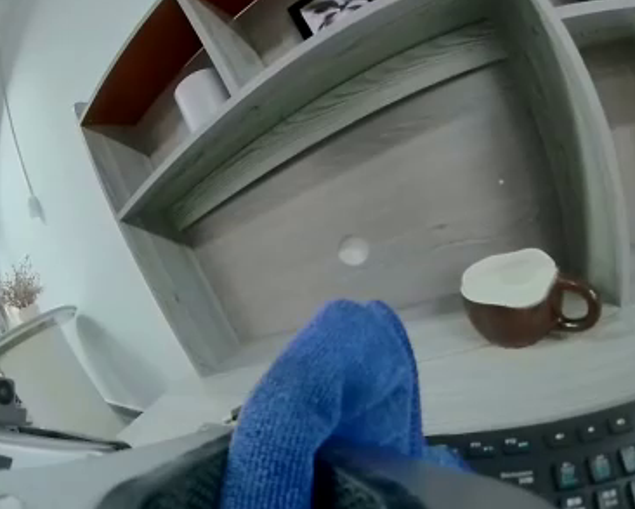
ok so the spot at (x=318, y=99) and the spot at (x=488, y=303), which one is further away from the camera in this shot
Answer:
the spot at (x=318, y=99)
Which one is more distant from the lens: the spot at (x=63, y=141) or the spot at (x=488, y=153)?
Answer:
the spot at (x=63, y=141)
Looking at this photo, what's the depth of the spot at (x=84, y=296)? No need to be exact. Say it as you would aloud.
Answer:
ninety-one centimetres
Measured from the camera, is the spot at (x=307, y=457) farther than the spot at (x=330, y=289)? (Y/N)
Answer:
N
